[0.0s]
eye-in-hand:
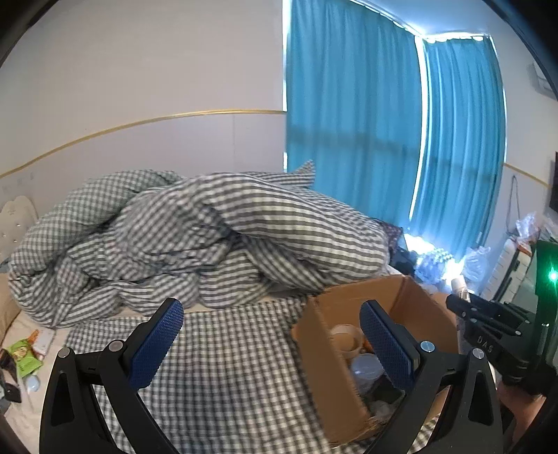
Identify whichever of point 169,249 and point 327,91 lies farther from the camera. That would be point 327,91.
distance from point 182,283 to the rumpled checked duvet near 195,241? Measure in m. They're about 0.127 m apart.
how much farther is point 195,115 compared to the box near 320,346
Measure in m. 0.751 m behind.
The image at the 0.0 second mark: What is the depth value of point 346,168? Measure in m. Roughly 1.604 m from the viewpoint.
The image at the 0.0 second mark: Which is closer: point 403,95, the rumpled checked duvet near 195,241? The rumpled checked duvet near 195,241 is closer to the camera.
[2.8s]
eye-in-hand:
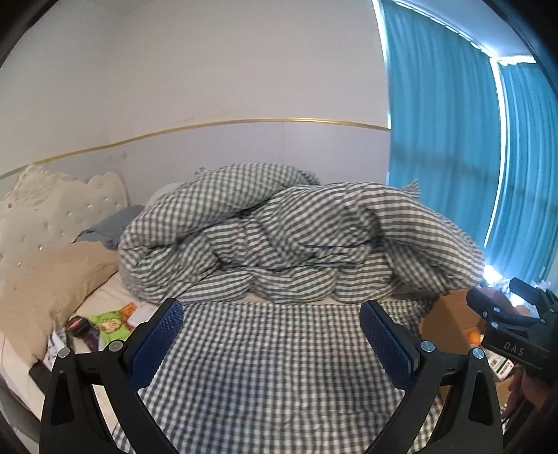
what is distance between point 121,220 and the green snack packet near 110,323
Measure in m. Just about 0.858 m.
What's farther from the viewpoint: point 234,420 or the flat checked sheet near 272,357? My answer is the flat checked sheet near 272,357.
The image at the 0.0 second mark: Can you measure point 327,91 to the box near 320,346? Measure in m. Around 1.590 m, point to point.
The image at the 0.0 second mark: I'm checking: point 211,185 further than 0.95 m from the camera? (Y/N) N
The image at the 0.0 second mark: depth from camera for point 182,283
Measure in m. 0.527 m from the camera.
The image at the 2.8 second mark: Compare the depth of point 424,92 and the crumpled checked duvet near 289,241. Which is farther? Point 424,92 is further away.
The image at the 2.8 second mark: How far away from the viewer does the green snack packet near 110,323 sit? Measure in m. 0.441 m, roughly.
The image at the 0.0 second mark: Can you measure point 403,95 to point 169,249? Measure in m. They're about 2.199 m apart.
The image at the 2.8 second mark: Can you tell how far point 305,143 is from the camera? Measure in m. 1.254 m.
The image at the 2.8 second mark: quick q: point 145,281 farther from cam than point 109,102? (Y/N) N
